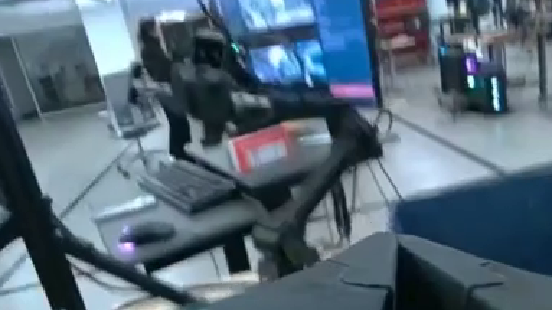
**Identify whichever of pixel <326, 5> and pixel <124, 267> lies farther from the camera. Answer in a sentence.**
Comparing how far pixel <326, 5> and pixel <124, 267> are from the camera, the farther is pixel <326, 5>.

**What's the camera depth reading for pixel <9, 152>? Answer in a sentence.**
In camera coordinates, pixel <9, 152> has a depth of 73.2 cm.

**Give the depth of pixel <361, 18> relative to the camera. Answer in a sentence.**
Pixel <361, 18> is at a depth of 107.2 cm.

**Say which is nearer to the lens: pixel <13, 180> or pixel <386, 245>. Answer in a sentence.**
Comparing how far pixel <13, 180> and pixel <386, 245> are from the camera, the nearer is pixel <386, 245>.

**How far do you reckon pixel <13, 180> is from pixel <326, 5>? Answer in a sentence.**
The distance from pixel <13, 180> to pixel <326, 5> is 77.8 cm.

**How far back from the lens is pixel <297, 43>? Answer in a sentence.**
The distance from the camera to pixel <297, 43> is 133.3 cm.

